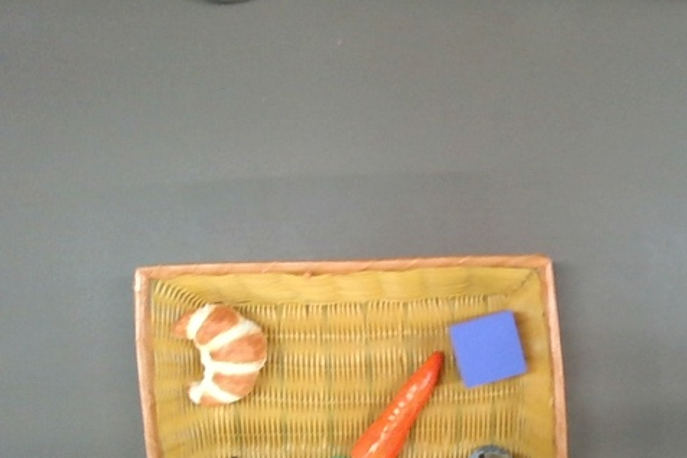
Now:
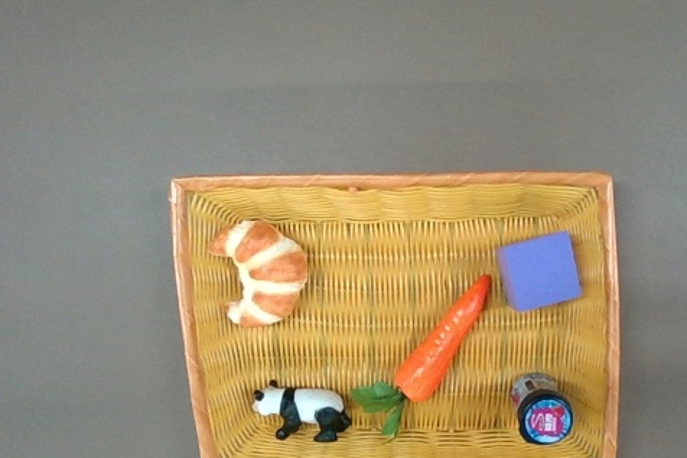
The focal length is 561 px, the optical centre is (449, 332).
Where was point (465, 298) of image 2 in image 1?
[418, 374]
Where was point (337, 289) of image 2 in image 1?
[296, 367]
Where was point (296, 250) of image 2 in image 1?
[255, 332]
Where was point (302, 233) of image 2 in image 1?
[263, 314]
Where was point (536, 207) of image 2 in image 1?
[483, 287]
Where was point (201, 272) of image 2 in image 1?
[163, 354]
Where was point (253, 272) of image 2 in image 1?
[213, 353]
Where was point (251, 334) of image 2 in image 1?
[213, 412]
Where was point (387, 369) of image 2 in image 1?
[345, 444]
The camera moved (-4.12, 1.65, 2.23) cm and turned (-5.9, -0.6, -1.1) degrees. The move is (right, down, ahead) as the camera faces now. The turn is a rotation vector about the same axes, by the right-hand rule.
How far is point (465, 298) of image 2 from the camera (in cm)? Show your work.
Match in image 1: (418, 374)
Lens distortion: small
Corrected for the turn = (418, 374) rotated by (5.9, 0.6, 1.1) degrees = (424, 316)
Shift in x = 424 - 465 = -41 px
Pixels from centre = 424 - 449 = -25 px
Depth = (focal length · move right - pixels from centre · move ahead) / shift = (561 · (-4.12) - (-25) · 2.23) / (-41) = (-2311.32 - (-55.75)) / (-41) = -2255.57 / (-41) = 55.0 cm
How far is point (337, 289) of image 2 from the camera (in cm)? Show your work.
Match in image 1: (296, 367)
Lens distortion: small
Corrected for the turn = (296, 367) rotated by (5.9, 0.6, 1.1) degrees = (302, 306)
Shift in x = 302 - 337 = -35 px
Pixels from centre = 302 - 449 = -147 px
Depth = (focal length · move right - pixels from centre · move ahead) / shift = (561 · (-4.12) - (-147) · 2.23) / (-35) = (-2311.32 - (-327.81)) / (-35) = -1983.51 / (-35) = 56.7 cm
